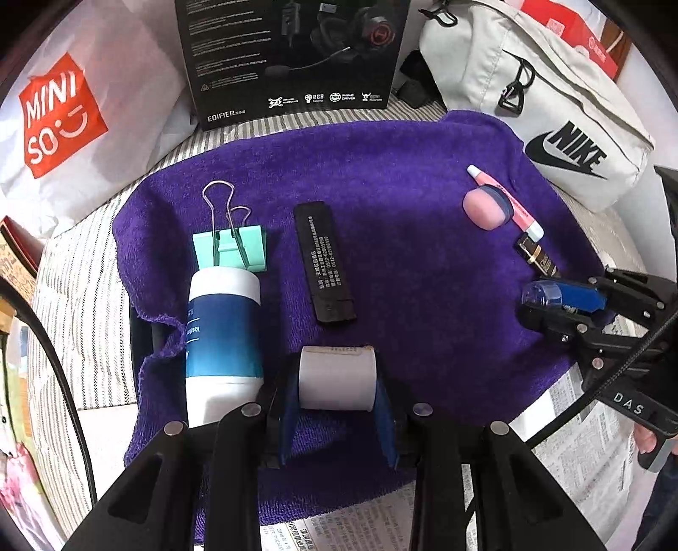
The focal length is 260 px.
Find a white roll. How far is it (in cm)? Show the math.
Pixel: (337, 377)
Edge pixels: (298, 378), (376, 378)
Apparent size = 376 − 298 = 78 px
Physical size ≈ 3.1 cm
Depth = focal length × physical size / apparent size = 260 × 3.1 / 78 = 10.3 cm
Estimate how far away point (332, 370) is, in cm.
10.1
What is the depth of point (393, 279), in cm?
14.8
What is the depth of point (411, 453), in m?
0.066
